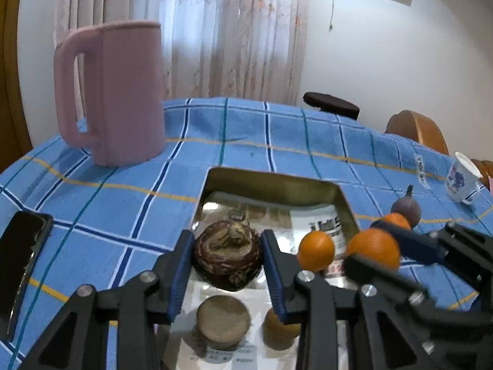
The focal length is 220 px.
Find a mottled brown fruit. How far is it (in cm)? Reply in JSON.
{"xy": [228, 258], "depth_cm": 9.9}
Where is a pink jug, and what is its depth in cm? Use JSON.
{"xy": [117, 92], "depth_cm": 24.4}
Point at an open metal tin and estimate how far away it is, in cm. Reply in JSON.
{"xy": [275, 184], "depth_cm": 23.4}
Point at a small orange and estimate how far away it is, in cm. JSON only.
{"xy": [316, 251], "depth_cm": 14.0}
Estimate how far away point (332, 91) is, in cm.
216.3
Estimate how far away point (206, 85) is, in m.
1.233
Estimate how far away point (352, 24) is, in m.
1.618
